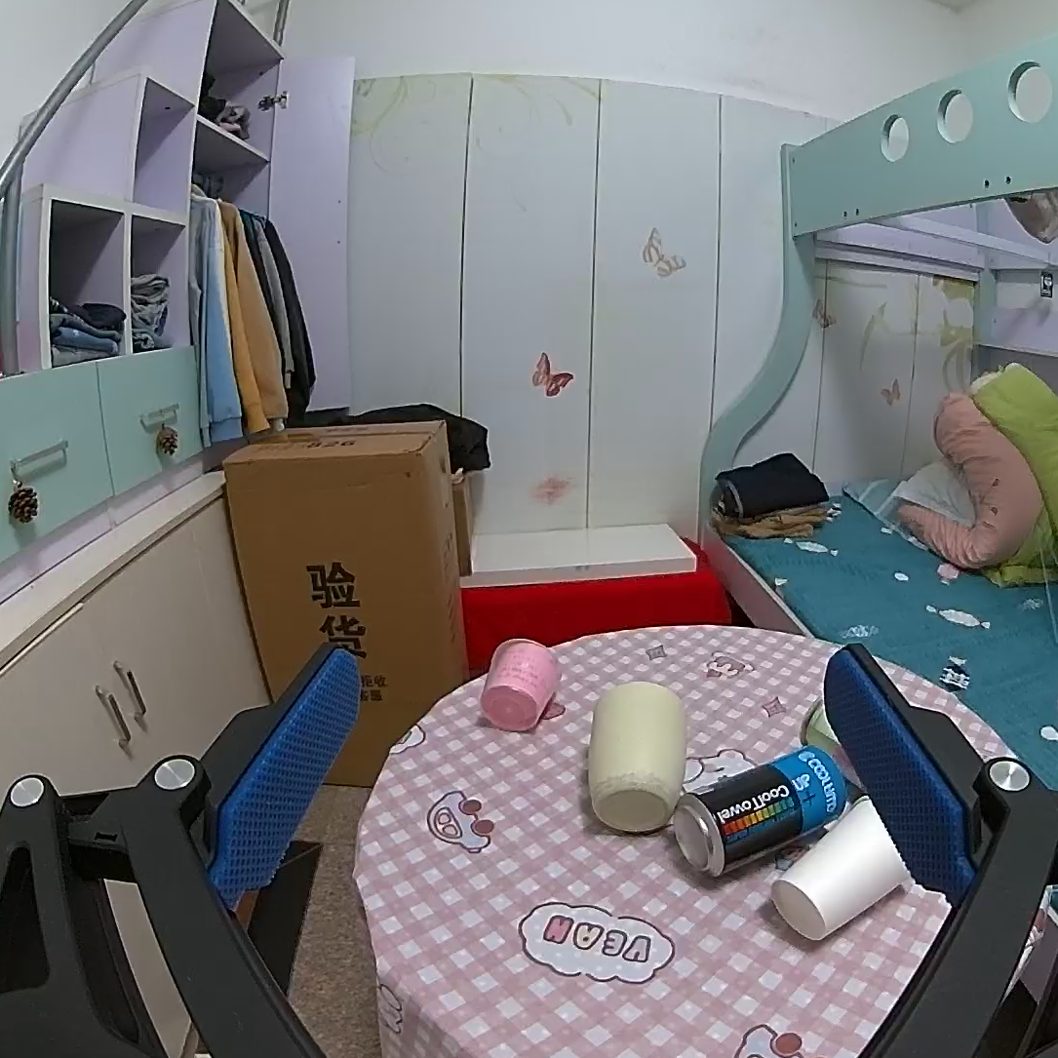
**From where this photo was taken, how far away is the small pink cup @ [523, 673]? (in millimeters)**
Maybe 518 mm.

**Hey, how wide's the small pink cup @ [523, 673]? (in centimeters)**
roughly 6.3 cm

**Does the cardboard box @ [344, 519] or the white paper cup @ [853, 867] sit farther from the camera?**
The cardboard box is more distant.

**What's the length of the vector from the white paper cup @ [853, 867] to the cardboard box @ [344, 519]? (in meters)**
About 1.040 m.

